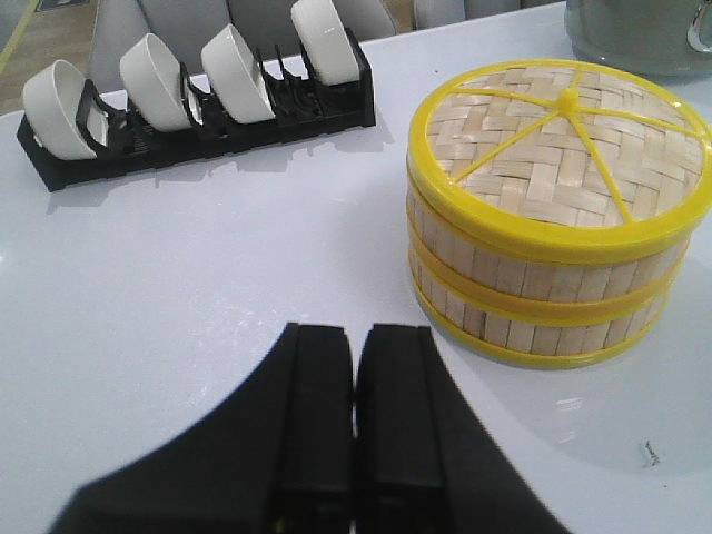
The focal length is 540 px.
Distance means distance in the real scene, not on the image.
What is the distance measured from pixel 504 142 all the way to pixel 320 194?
265 millimetres

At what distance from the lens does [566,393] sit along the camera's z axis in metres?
0.408

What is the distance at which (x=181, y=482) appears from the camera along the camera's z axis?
0.066 metres

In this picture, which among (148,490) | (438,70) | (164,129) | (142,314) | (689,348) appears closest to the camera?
(148,490)

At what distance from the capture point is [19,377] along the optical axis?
0.462 m

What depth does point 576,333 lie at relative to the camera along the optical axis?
396 millimetres

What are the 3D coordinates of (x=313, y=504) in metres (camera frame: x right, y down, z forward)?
(-0.006, 0.035, 0.072)

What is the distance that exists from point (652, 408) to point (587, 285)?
11.4 cm

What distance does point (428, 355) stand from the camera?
104mm

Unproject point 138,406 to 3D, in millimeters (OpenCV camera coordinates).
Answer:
(-171, 129, 431)

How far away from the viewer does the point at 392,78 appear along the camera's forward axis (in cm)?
76.3

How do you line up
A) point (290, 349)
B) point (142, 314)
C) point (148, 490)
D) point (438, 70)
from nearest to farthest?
point (148, 490), point (290, 349), point (142, 314), point (438, 70)

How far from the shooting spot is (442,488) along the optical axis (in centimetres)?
7.3

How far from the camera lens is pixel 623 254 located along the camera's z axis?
340 mm

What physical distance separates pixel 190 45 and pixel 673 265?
785 millimetres

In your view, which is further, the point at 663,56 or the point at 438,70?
the point at 438,70

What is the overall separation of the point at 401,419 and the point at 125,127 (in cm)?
68.9

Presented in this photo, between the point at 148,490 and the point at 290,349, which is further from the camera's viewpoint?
the point at 290,349

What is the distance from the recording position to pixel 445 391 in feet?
0.306

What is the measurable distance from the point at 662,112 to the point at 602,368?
196 millimetres

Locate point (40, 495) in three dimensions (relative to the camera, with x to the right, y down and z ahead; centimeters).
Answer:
(-22.4, 18.0, 38.9)

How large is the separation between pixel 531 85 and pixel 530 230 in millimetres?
144

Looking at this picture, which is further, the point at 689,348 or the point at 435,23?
the point at 435,23
